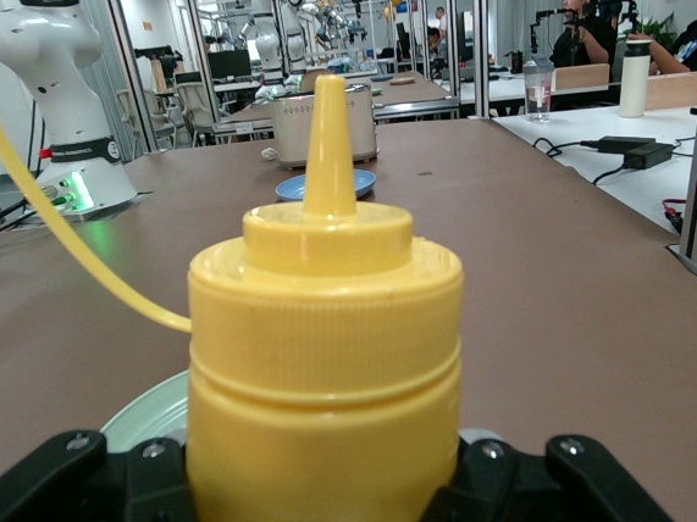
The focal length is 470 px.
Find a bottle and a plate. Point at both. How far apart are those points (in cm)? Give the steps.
Bottle: pixel (325, 393), depth: about 8.0 cm
Plate: pixel (289, 189), depth: about 93.5 cm
Gap in the image plane: about 19.5 cm
Depth gap = 93.5 - 8.0 = 85.5 cm
Straight-line distance = sqrt(gap in the image plane^2 + depth gap^2) = sqrt(19.5^2 + 85.5^2) = 87.7 cm
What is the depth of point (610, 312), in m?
0.46
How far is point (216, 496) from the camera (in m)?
0.09
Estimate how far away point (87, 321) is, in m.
0.55
